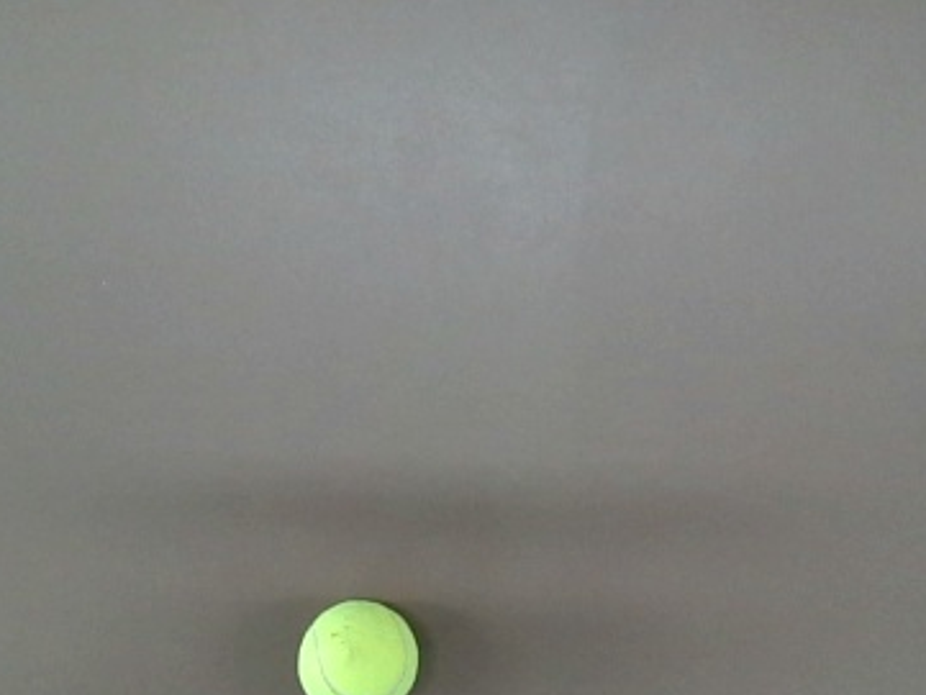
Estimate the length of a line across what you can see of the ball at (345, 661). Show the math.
Real span ≈ 6.3 cm
Edge pixels: (298, 661), (416, 661)
Apparent span = 416 - 298 = 118 px
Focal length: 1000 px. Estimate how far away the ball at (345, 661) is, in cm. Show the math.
Distance from the camera = focal length · real span / apparent span = 1000 · 6.3 / 118 = 53.4 cm
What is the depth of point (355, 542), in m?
0.579
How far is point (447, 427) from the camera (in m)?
0.572
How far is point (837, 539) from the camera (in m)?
0.579
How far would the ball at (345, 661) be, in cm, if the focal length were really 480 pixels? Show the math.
Distance from the camera = focal length · real span / apparent span = 480 · 6.3 / 118 = 25.6 cm
